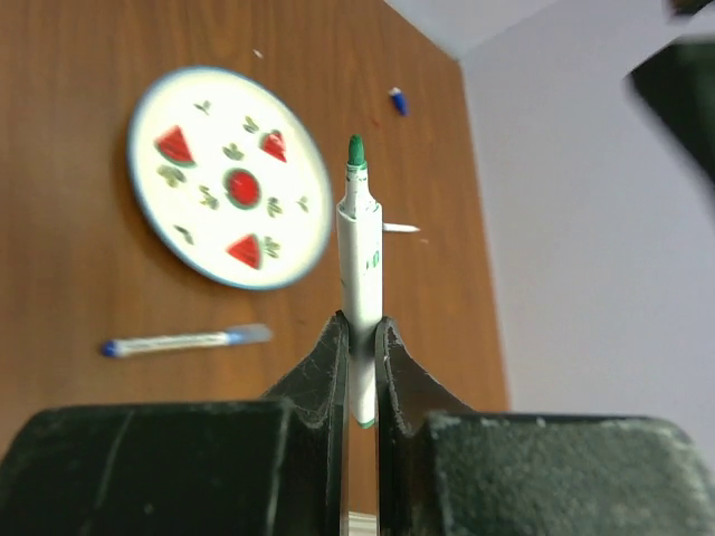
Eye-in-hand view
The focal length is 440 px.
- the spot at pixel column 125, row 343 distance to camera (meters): 0.307
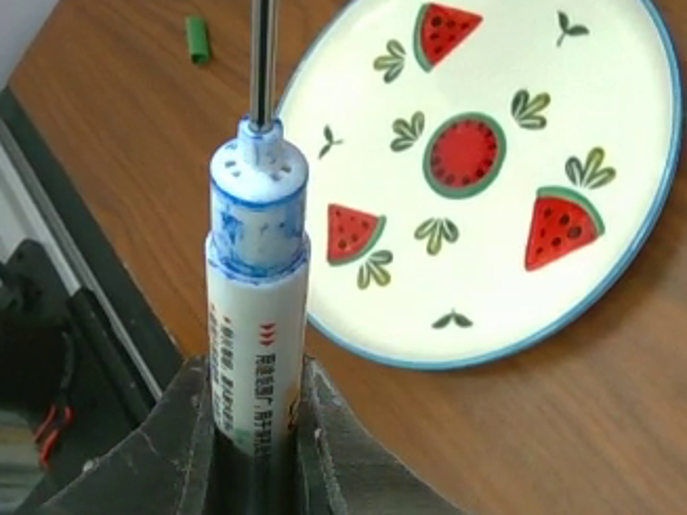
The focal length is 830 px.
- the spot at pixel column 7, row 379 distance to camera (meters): 0.451
